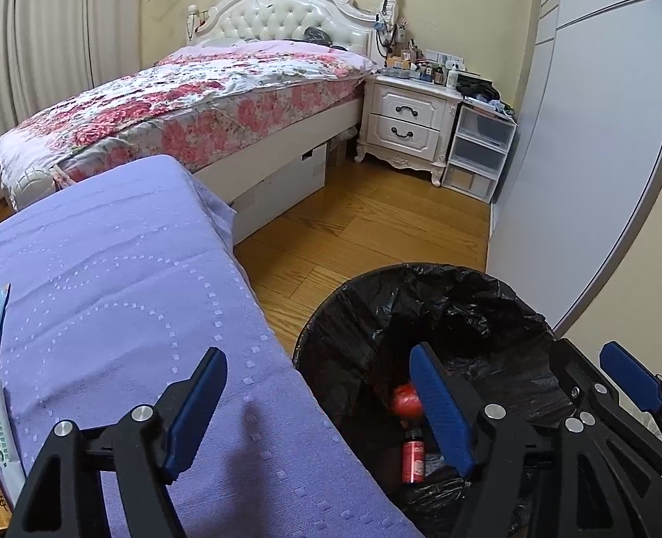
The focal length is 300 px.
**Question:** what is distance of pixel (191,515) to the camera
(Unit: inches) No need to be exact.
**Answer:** About 3 in.

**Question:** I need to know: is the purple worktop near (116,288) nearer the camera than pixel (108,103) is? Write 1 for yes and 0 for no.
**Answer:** 1

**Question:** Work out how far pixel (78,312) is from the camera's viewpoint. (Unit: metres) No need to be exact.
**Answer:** About 0.14 m.

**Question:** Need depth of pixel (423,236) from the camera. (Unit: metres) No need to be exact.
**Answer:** About 1.29 m.

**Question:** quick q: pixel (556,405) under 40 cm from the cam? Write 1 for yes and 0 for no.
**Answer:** 1

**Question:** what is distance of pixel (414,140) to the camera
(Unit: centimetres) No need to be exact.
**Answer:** About 152 cm.

